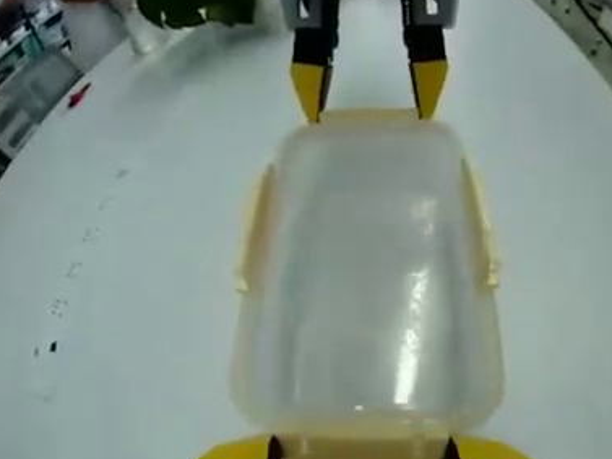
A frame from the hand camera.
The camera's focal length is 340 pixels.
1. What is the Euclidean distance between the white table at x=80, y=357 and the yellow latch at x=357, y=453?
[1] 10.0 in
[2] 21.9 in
1
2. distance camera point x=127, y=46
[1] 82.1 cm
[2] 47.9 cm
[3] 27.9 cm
1
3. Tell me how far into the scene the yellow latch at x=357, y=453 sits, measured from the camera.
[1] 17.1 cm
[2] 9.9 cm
2
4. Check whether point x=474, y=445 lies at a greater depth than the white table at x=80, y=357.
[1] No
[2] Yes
1
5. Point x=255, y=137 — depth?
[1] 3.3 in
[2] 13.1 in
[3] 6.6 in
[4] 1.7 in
2
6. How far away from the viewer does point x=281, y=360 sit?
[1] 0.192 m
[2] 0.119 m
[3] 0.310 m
1
